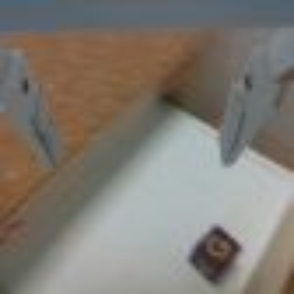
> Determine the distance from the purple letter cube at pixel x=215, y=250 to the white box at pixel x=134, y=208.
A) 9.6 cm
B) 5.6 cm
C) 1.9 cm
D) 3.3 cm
A
